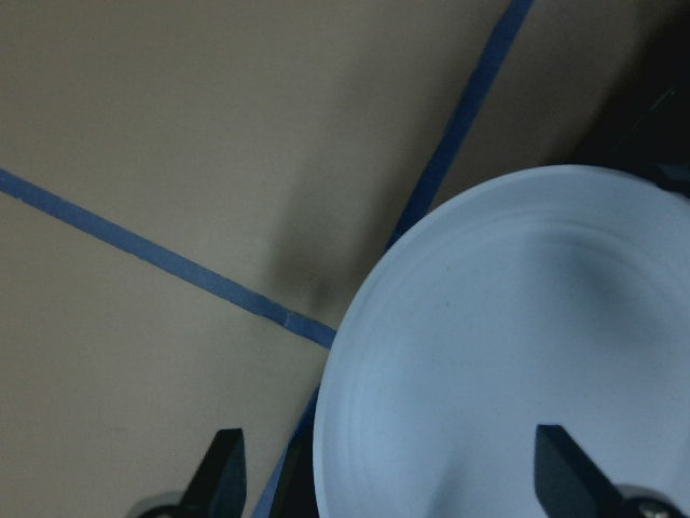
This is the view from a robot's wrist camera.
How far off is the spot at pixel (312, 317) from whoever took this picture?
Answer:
23.8 cm
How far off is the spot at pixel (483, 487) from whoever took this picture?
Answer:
21.8 cm
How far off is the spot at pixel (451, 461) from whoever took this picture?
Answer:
21.5 cm
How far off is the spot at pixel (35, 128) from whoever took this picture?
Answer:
22.6 cm
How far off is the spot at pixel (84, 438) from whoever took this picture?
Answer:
25.0 cm
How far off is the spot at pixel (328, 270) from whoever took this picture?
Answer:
23.4 cm
